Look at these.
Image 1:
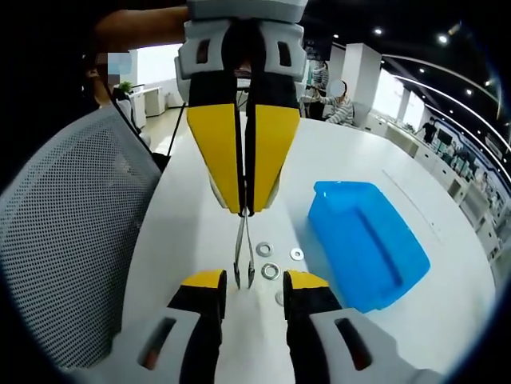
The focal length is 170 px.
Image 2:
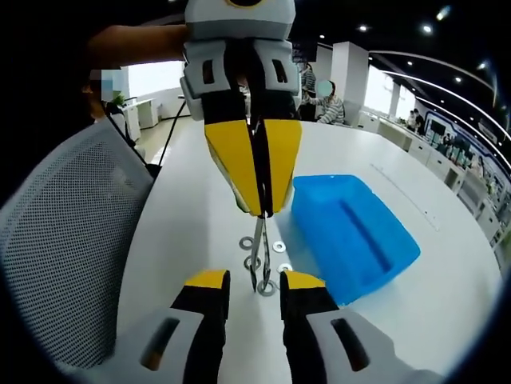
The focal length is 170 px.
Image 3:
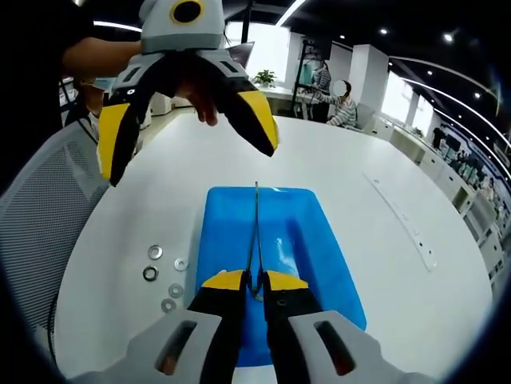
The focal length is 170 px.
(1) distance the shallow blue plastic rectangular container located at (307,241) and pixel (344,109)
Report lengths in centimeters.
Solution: Approximately 195 cm
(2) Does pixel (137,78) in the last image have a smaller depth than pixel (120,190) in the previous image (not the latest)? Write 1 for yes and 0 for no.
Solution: 1
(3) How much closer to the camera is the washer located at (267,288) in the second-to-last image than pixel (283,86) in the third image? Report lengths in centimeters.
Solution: 327 cm
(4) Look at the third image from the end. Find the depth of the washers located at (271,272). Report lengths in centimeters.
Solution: Approximately 16 cm
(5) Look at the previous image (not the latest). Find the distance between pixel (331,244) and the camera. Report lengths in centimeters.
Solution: Approximately 14 cm
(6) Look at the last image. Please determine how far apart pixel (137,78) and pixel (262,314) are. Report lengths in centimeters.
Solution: Approximately 22 cm
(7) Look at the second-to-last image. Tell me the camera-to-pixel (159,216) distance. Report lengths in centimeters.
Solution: Approximately 22 cm
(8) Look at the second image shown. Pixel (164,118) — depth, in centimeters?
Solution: Approximately 365 cm
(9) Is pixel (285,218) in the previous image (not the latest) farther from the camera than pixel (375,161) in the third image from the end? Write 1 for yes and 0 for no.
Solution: 0
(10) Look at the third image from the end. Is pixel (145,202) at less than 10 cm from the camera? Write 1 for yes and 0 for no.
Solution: 0
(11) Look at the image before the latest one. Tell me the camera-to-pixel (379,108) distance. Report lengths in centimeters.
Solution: Approximately 364 cm
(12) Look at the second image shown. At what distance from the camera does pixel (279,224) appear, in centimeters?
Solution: Approximately 22 cm
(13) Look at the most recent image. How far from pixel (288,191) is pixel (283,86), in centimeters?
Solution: Approximately 419 cm
